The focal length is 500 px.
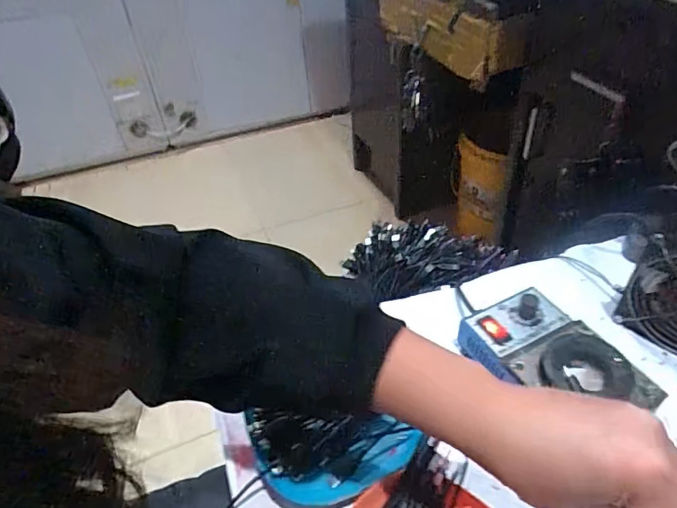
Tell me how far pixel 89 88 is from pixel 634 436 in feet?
6.024

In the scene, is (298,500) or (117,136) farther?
(117,136)

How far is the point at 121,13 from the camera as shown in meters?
1.552

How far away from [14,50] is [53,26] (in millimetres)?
147

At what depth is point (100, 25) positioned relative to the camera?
61.69 inches

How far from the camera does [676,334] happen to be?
0.452 meters

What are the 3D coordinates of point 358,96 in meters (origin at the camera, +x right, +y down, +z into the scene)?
(0.072, -0.522, 1.648)

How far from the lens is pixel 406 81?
104.0 cm

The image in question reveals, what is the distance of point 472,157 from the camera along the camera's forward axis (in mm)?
1220

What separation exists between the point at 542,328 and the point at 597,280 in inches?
5.41

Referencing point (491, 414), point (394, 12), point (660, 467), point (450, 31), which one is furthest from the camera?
point (394, 12)

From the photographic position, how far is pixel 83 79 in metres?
1.667

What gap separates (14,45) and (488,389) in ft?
5.976

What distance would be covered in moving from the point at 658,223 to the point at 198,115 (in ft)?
5.215

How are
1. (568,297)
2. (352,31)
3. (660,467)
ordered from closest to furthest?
(660,467) → (568,297) → (352,31)

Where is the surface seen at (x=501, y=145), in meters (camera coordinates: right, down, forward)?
(0.386, -0.253, 1.145)

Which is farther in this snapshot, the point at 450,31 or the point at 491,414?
the point at 450,31

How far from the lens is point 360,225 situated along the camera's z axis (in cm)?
156.7

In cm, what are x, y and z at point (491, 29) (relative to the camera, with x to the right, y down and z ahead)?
(23.9, -34.7, 76.0)

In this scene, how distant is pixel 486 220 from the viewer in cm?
125.2

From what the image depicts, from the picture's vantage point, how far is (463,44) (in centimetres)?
79.5

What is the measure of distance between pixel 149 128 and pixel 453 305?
4.998ft

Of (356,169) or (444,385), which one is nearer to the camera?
(444,385)
